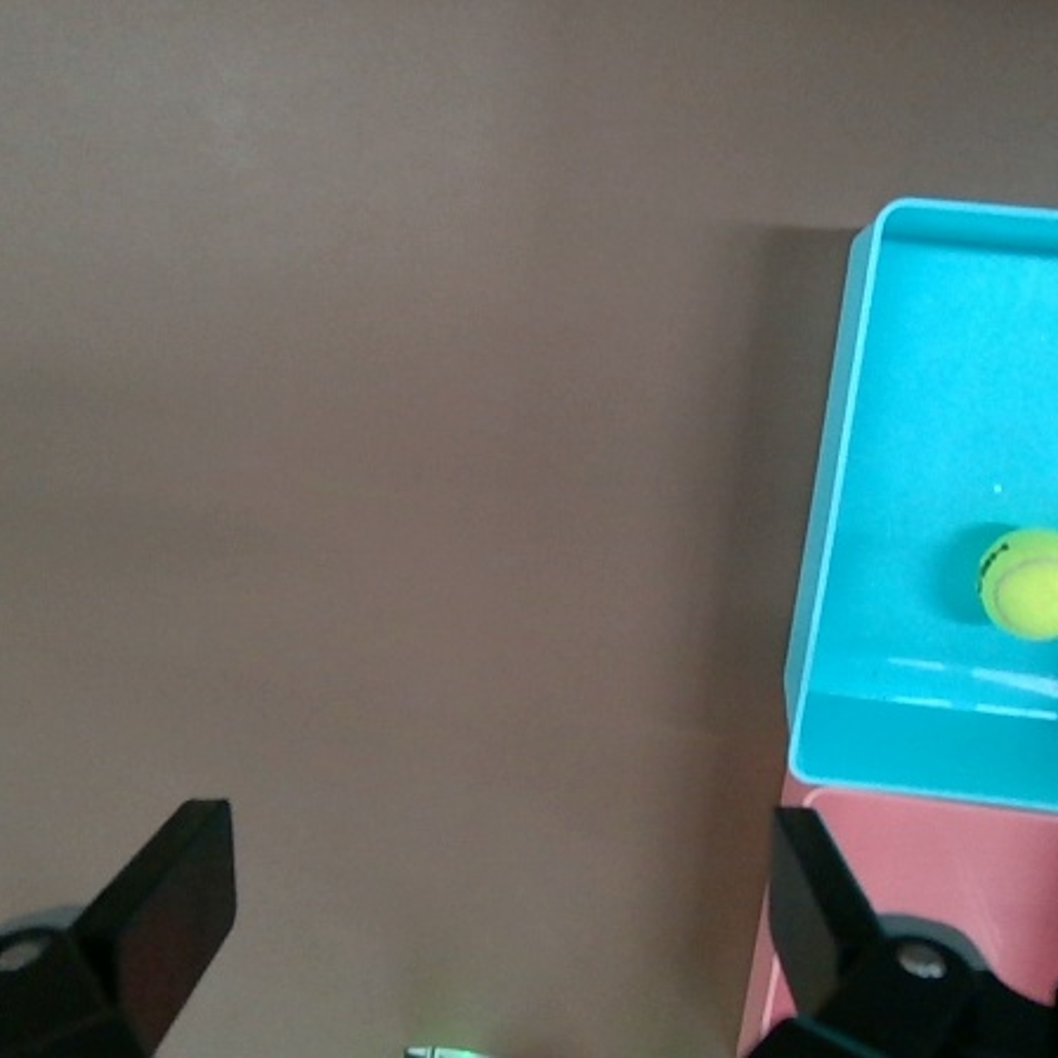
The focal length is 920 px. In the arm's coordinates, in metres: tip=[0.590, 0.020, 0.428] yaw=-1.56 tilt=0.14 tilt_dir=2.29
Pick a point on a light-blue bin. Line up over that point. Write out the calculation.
Light-blue bin: at (830, 494)
Spot straight below the gripper: (620, 447)
Offset right in the picture ≈ 0.120 m
Offset up in the picture ≈ -0.015 m
Picture right, in the arm's axes = (cos(yaw), sin(yaw)) = (cos(-1.56), sin(-1.56)) = (0.011, -1.000)
Picture up, in the arm's axes = (-sin(yaw), cos(yaw)) = (1.000, 0.011)
Move = offset right * picture right + offset up * picture up = 0.120 * (0.011, -1.000) + (-0.015) * (1.000, 0.011) = (-0.014, -0.120) m
New position = tip + move = (0.590, 0.020) + (-0.014, -0.120) = (0.576, -0.100) m
Length of the move = sqrt((-0.014)^2 + (-0.120)^2) = 0.121 m
Already lined up (within 0.02 m)? 0.121 >= 0.02, so no
